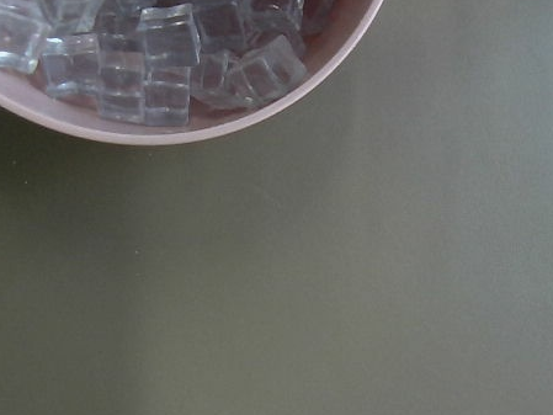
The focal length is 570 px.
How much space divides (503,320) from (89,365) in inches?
9.00

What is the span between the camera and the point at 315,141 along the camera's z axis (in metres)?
0.312

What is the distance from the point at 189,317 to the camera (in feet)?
0.997

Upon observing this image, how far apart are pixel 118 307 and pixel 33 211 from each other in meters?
0.067

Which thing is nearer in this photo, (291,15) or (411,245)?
(291,15)

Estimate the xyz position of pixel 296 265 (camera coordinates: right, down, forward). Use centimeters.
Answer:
(1.1, 3.2, 30.9)

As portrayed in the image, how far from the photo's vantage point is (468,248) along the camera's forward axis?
0.318 metres

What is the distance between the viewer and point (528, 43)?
12.74 inches

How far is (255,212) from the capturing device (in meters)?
0.308

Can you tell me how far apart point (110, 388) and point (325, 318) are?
0.396ft

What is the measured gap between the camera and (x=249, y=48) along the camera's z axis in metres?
0.254

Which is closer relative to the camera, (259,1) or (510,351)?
(259,1)

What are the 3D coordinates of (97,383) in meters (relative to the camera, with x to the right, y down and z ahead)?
(-0.094, 0.093, 0.299)

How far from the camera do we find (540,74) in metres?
0.324

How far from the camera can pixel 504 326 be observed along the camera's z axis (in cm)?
31.8

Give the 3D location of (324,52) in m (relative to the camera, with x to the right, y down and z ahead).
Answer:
(0.020, -0.064, 0.239)

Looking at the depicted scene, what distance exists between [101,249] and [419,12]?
216mm

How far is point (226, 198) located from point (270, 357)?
90 mm

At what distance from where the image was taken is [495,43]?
12.67 inches

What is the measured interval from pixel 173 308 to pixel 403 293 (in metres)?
0.126

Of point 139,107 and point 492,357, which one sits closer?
point 139,107
